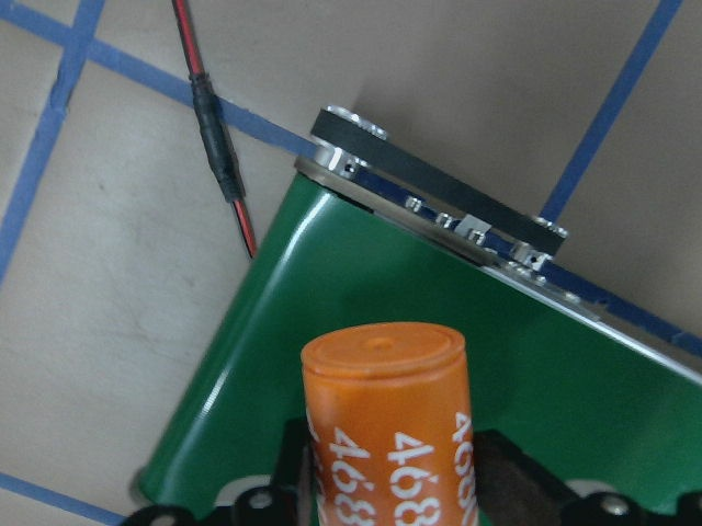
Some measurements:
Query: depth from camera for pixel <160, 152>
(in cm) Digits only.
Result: 24.3
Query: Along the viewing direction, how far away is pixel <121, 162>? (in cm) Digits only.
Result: 24.3
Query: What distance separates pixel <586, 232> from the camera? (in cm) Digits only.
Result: 26.9
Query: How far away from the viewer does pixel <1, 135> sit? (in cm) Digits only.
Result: 23.6
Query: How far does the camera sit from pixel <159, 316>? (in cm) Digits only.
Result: 26.4
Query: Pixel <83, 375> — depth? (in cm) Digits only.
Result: 27.0
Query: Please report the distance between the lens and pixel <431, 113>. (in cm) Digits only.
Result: 24.7
